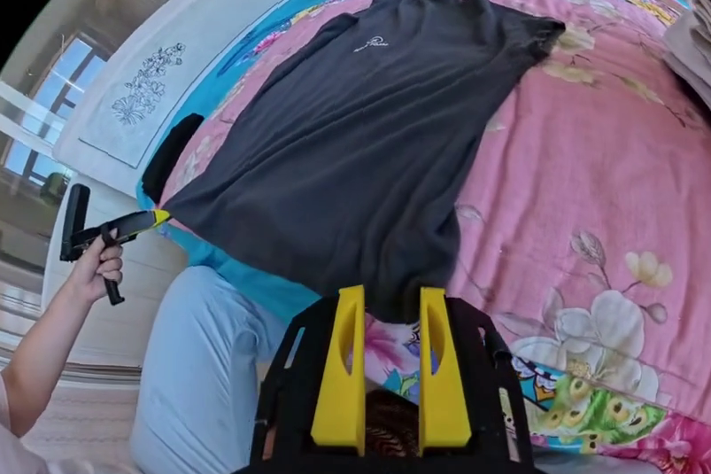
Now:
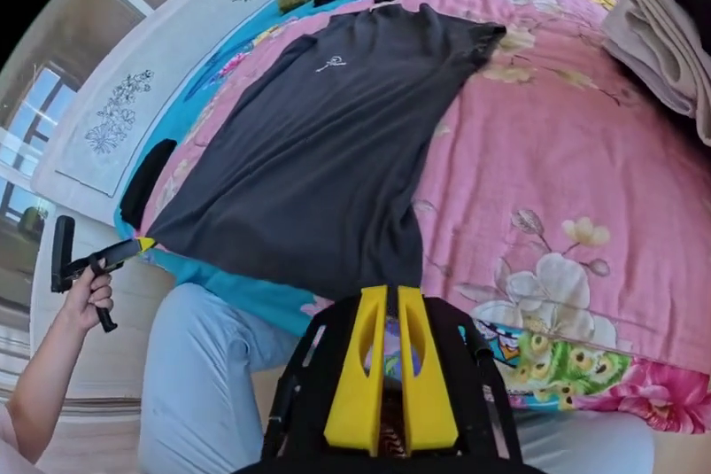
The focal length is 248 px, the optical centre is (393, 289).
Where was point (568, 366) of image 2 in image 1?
[604, 416]
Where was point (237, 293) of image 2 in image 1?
[249, 285]
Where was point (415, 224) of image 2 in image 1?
[456, 233]
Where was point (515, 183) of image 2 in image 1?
[577, 200]
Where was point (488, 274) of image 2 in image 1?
[536, 305]
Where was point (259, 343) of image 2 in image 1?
[270, 336]
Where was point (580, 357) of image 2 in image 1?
[617, 408]
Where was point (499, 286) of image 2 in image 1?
[547, 321]
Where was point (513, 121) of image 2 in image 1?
[576, 127]
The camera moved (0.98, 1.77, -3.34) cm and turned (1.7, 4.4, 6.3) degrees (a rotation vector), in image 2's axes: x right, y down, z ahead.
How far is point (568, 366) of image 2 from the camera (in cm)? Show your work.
Same point in image 1: (604, 416)
Lens distortion: too large to triangulate
Depth by eye ≈ 17.5 cm
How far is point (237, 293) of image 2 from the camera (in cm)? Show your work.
Same point in image 1: (249, 285)
Lens distortion: too large to triangulate
Depth by eye ≈ 33.7 cm
